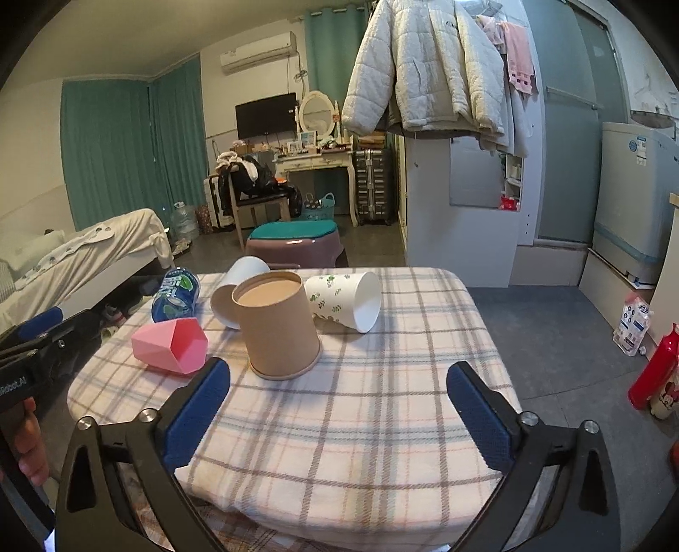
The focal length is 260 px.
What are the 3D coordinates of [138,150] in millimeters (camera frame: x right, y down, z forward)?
(-2684, -1794, 2366)

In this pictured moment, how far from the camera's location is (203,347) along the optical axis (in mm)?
282

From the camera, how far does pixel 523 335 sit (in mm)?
929

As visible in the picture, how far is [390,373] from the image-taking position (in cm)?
25.0

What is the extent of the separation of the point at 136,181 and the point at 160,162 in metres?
0.503

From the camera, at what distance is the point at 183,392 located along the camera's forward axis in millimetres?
74

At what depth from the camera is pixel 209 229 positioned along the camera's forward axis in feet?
9.027

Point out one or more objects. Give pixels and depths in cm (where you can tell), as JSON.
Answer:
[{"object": "pink faceted cup", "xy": [172, 346], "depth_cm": 22.8}, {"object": "blue drink can", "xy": [176, 293], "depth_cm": 31.3}, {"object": "brown paper cup", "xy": [278, 325], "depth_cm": 23.1}, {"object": "plain white cup", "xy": [245, 271]}, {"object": "small table", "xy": [382, 425], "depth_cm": 19.8}, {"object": "leaf-printed white cup", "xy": [346, 299], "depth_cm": 28.1}]

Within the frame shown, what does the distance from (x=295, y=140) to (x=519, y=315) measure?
2549 millimetres

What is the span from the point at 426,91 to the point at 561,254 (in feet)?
3.838

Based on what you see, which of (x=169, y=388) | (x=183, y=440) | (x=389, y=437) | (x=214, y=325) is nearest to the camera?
(x=183, y=440)

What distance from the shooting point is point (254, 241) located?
0.839 meters

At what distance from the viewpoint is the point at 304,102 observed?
7.136ft

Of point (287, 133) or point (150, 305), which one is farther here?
point (287, 133)

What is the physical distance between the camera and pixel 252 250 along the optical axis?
0.839m

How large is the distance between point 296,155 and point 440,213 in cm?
163.1

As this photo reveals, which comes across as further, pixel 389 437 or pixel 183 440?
pixel 389 437

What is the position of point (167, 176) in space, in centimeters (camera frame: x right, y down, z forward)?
(-246.0, -154.9, 291.0)
